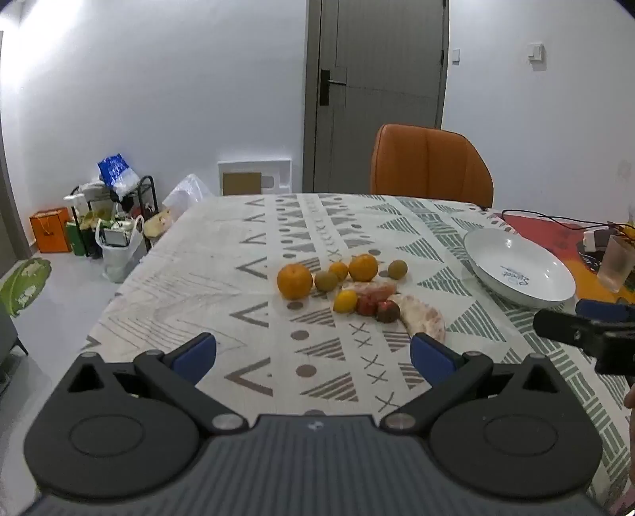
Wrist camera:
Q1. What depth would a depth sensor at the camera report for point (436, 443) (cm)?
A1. 5.0 cm.

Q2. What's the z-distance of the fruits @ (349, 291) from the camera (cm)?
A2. 32.4 cm.

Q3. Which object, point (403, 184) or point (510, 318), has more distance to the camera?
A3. Point (403, 184).

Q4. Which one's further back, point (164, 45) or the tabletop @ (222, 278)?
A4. Point (164, 45).

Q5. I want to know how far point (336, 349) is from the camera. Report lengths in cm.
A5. 27.9 cm.

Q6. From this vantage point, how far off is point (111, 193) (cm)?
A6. 152.1 cm.

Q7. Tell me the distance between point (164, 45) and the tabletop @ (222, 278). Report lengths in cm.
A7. 176.9 cm.

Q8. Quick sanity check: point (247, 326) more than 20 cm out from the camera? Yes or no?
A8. Yes.

